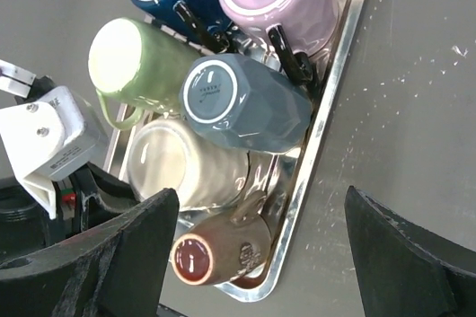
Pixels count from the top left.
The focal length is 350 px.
Query: If the gripper slid straight sideways into the green mug at column 139, row 66, which side of the green mug at column 139, row 66, as the camera sees it, would not take the hit, left or right?
Result: left
Query: Which direction, as seen by the camera, would carry the green mug at column 139, row 66 away from the brown mug at column 229, row 243 rather than toward it: left or right?
Result: left
